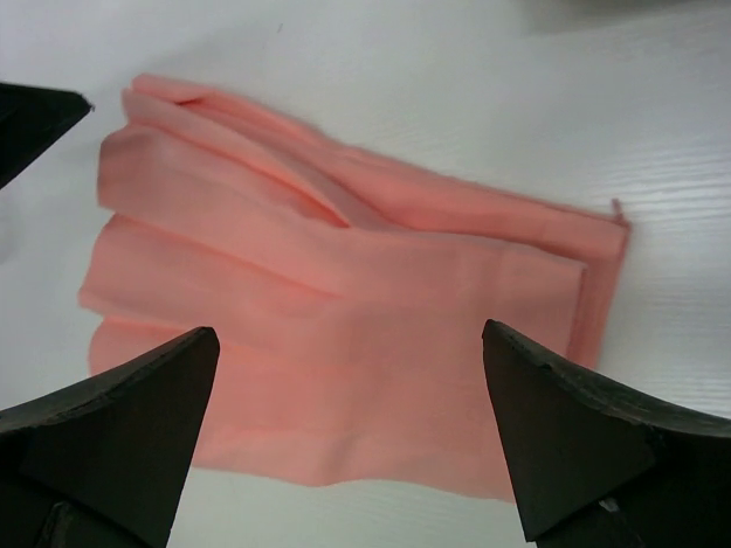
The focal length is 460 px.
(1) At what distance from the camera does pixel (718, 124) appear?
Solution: 0.225 m
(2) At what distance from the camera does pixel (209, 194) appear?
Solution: 0.350 m
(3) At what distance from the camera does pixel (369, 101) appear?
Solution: 0.308 m
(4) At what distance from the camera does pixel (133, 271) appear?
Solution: 0.383 m
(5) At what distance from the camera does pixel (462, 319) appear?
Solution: 0.282 m
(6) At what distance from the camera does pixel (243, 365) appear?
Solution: 0.346 m
